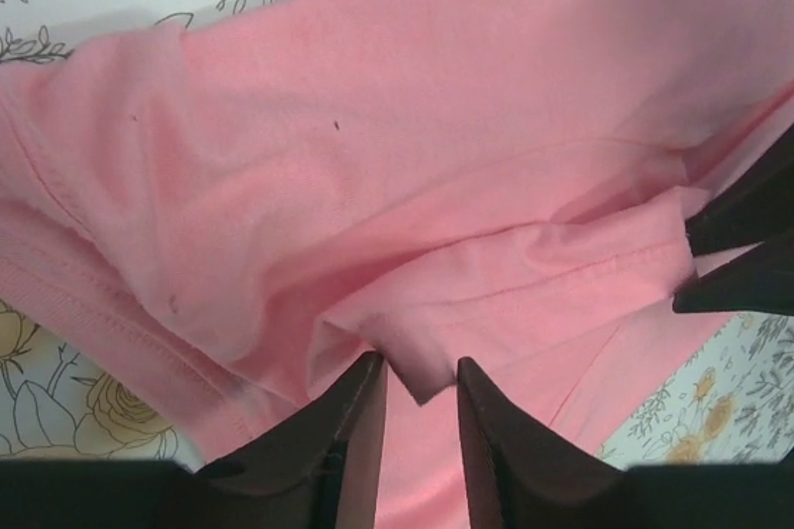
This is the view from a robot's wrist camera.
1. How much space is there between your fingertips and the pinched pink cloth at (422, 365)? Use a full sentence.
The gap from the gripper tips to the pinched pink cloth at (422, 365) is around 6 millimeters.
